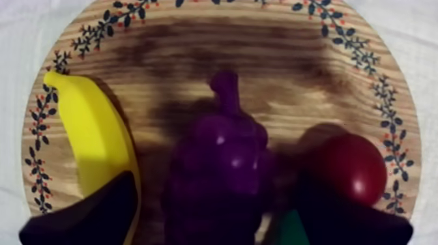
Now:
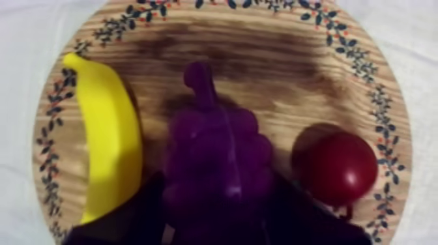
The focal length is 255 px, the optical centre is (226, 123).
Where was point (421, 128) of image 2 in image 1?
[428, 119]
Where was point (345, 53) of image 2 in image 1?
[343, 44]
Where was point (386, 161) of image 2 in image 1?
[394, 158]
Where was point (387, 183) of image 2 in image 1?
[396, 181]
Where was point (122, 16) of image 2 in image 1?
[99, 23]
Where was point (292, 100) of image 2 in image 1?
[289, 99]
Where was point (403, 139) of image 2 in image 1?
[410, 133]
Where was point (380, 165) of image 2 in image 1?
[388, 163]
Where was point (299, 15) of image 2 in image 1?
[290, 6]
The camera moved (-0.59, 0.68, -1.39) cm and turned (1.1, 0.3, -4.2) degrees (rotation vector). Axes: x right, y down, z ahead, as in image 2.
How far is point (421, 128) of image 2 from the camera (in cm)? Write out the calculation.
Same point in image 1: (428, 119)
Lens distortion: too large to triangulate
Depth ≈ 16.8 cm
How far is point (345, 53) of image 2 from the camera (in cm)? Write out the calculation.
Same point in image 1: (343, 44)
Lens distortion: too large to triangulate
Depth ≈ 15.6 cm
